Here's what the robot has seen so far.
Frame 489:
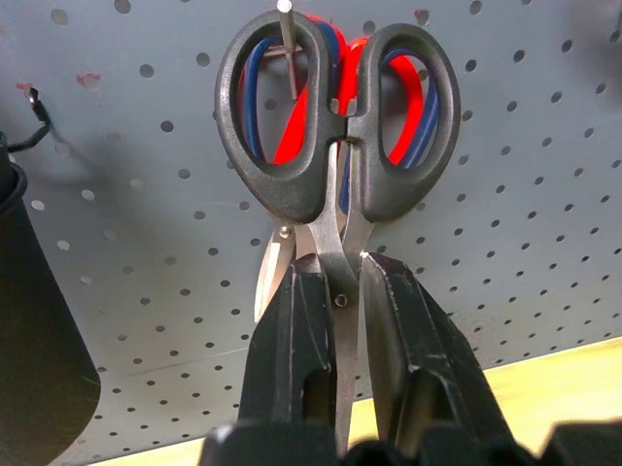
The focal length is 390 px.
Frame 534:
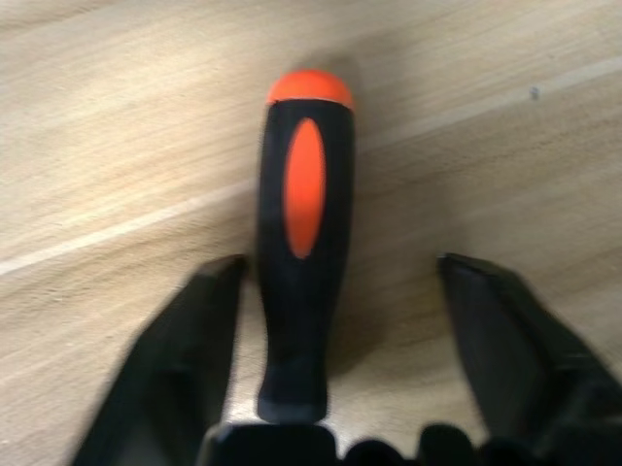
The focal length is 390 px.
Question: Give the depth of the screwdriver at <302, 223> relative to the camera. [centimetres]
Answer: 9.3

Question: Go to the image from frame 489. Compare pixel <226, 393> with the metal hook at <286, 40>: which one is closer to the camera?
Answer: metal hook at <286, 40>

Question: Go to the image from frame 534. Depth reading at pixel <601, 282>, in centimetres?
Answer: 10.6

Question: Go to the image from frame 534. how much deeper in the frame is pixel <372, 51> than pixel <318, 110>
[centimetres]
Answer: 2.2

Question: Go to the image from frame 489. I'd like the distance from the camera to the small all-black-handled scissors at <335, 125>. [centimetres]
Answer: 9.8

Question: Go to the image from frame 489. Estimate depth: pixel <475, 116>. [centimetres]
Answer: 19.2

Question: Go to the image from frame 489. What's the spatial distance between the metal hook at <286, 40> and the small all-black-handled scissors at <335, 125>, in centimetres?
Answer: 3.4

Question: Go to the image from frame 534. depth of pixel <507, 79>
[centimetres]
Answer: 11.1

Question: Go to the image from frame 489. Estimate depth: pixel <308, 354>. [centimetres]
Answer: 6.3

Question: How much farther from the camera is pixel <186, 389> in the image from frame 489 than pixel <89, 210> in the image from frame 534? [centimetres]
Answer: 17.3

